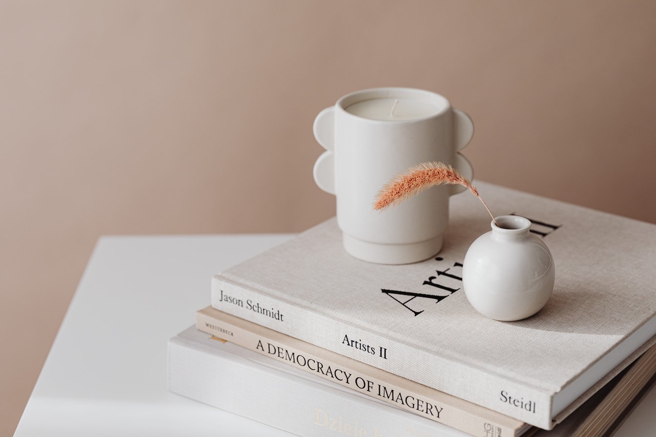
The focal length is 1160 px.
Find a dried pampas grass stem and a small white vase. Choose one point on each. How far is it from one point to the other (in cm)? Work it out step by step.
Dried pampas grass stem: at (421, 183), depth: about 79.9 cm
Small white vase: at (508, 270), depth: about 78.7 cm
Difference across the image: about 8.3 cm
Depth difference = 79.9 - 78.7 = 1.2 cm
Total distance = sqrt(difference across the image^2 + depth difference^2) = sqrt(8.3^2 + 1.2^2) = 8.4 cm
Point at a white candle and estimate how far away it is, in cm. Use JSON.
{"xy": [393, 109], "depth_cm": 88.0}
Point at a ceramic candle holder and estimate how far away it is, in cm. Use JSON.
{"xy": [382, 156], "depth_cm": 85.2}
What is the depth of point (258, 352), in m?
0.862
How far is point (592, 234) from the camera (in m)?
0.942
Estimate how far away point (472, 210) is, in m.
0.999
